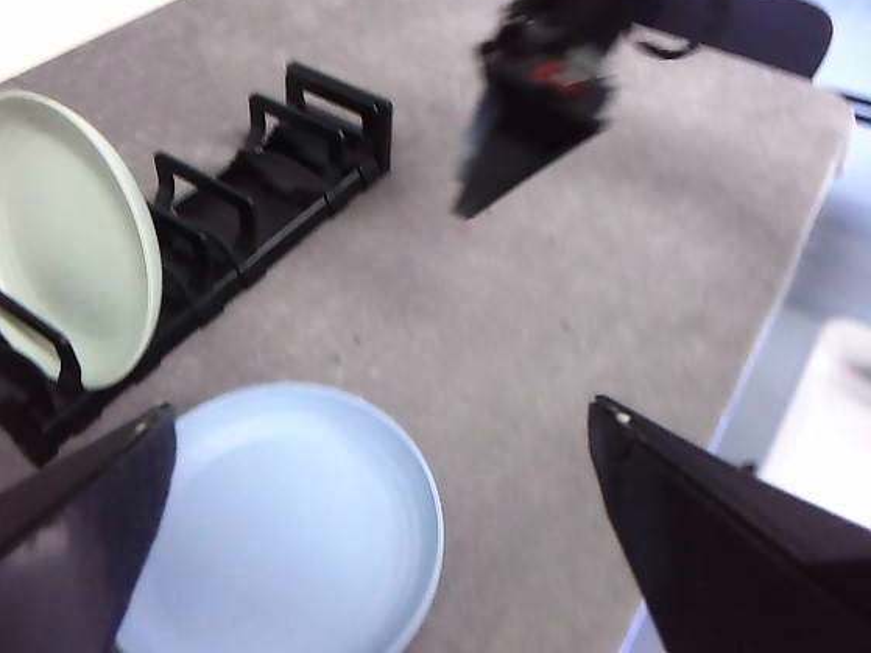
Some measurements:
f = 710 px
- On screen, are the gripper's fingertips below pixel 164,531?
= no
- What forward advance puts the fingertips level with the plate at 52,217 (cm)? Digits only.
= 34.9
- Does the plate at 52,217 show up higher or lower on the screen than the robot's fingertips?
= higher
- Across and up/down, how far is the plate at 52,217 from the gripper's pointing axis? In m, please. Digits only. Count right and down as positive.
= [-0.224, 0.057]
